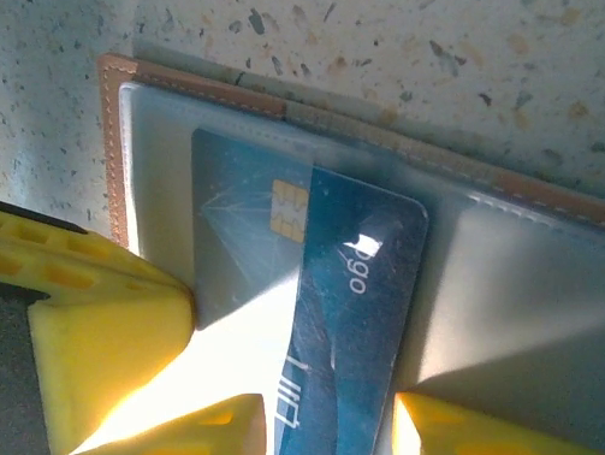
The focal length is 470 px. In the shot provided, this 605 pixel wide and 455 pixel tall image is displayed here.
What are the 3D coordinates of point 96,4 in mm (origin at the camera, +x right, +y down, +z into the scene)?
(-53, -57, 124)

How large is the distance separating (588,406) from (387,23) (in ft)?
0.230

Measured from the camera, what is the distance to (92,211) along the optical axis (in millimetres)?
158

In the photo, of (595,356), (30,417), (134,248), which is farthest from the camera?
(134,248)

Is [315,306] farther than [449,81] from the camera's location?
Yes

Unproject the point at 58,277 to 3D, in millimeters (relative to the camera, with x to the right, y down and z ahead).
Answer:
(-51, 11, 101)

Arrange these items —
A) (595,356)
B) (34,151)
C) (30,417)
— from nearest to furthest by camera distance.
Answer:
1. (595,356)
2. (30,417)
3. (34,151)

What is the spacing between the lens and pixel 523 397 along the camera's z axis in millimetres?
78

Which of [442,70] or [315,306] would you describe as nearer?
[442,70]

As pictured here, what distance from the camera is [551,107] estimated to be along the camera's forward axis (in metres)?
0.068

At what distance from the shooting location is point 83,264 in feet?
0.352

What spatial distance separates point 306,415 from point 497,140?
3.04 inches

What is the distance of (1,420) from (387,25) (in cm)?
10.0

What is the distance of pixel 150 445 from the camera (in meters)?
0.070

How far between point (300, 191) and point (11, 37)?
12.5 cm

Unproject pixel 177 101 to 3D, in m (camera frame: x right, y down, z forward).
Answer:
(-0.028, -0.028, 0.107)

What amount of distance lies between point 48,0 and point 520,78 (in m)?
0.131

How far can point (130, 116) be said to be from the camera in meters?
0.119

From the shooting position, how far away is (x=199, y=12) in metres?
0.104

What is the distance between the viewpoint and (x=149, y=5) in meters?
0.112

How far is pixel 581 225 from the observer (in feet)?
0.215
